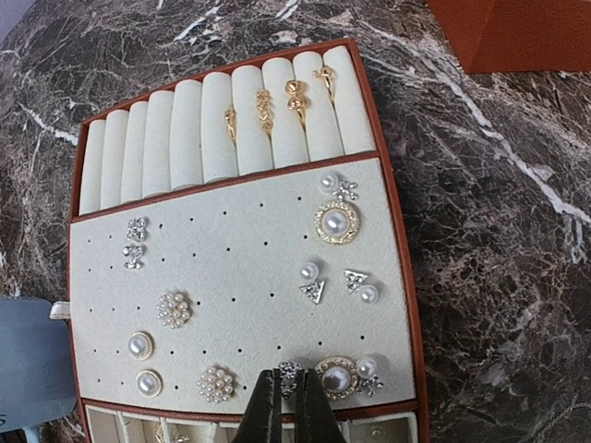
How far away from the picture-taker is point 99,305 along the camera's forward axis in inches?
4.82

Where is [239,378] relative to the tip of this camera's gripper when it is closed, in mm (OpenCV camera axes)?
(-17, 4, 10)

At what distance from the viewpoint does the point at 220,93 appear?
0.14 metres

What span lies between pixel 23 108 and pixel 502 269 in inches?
15.05

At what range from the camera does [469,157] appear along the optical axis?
126 mm

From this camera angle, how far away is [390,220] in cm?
10.6

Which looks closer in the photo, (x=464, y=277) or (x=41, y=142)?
(x=464, y=277)

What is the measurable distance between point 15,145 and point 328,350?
30.0 cm

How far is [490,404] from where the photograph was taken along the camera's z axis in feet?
0.33

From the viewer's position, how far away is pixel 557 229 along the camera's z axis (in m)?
0.11

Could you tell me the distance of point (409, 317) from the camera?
0.10 metres

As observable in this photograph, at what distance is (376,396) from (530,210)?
0.344 ft

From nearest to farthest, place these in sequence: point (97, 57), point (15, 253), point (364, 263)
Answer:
point (364, 263), point (15, 253), point (97, 57)

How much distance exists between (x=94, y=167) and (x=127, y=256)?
5.7 cm

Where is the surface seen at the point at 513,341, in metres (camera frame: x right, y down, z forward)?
(0.097, 0.051, 0.104)

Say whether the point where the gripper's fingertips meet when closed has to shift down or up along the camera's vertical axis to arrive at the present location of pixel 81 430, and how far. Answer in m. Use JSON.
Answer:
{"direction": "down", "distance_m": 0.074}

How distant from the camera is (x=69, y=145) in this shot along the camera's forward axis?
18.2 centimetres

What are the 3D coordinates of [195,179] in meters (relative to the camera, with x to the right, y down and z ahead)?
(-0.038, -0.018, 0.126)

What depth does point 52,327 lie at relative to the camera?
0.14m

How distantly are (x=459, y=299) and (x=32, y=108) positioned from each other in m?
0.34

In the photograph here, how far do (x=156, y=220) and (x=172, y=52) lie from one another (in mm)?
126

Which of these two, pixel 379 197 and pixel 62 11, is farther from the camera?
pixel 62 11

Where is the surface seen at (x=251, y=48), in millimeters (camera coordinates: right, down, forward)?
(-21, -101, 165)

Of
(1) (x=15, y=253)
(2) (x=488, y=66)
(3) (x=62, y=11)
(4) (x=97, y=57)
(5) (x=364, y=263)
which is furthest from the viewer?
(3) (x=62, y=11)

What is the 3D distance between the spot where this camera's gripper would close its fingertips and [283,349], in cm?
1.3

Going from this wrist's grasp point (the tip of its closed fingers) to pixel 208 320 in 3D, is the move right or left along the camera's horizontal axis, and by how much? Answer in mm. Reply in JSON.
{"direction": "left", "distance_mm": 29}

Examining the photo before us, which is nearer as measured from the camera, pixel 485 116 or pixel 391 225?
pixel 391 225
